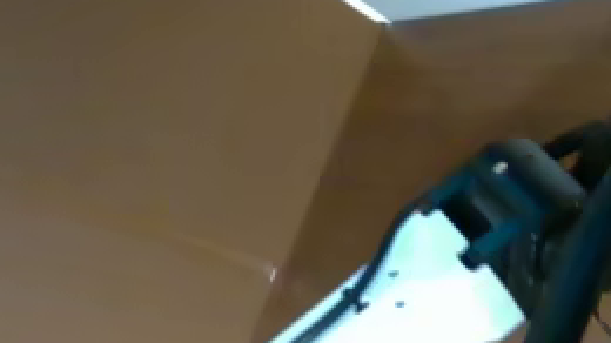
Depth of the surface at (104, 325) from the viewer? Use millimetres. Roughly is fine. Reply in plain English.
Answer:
The distance between the lens and the surface at (104, 325) is 1033 millimetres.
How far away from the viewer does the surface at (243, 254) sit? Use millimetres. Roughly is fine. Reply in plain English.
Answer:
The camera depth at the surface at (243, 254) is 1119 millimetres.
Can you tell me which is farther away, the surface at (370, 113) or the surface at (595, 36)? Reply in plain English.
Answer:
Comparing the surface at (595, 36) and the surface at (370, 113), the more distant object is the surface at (370, 113).
